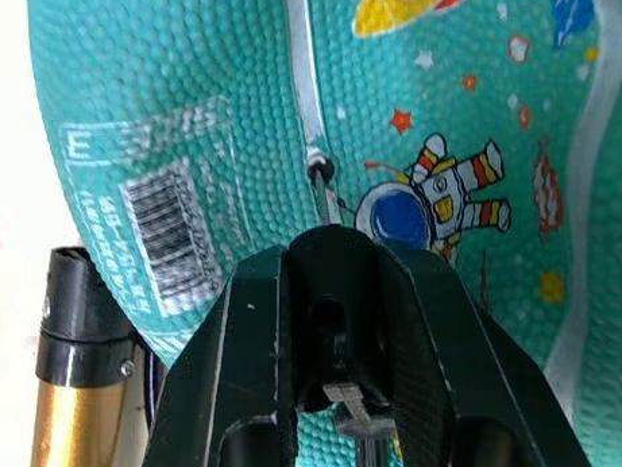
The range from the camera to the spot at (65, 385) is 154 mm.
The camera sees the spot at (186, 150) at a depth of 105 mm.
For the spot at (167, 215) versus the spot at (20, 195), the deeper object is the spot at (20, 195).
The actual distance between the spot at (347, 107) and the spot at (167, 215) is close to 44 mm.
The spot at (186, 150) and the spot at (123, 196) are 16 mm apart.
